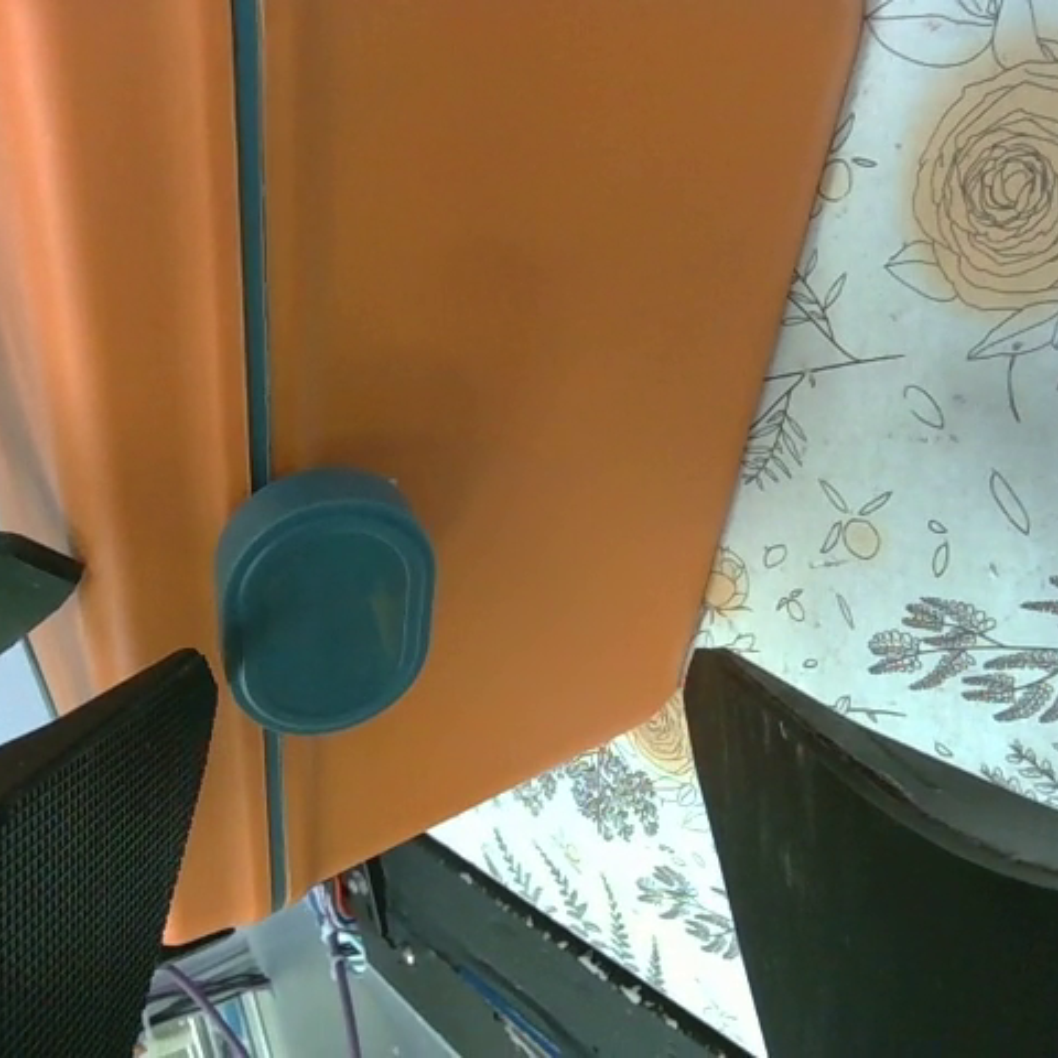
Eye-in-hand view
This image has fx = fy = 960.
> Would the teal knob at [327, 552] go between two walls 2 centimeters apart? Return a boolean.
False
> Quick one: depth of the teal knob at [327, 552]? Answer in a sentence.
I'd say 14.7 centimeters.
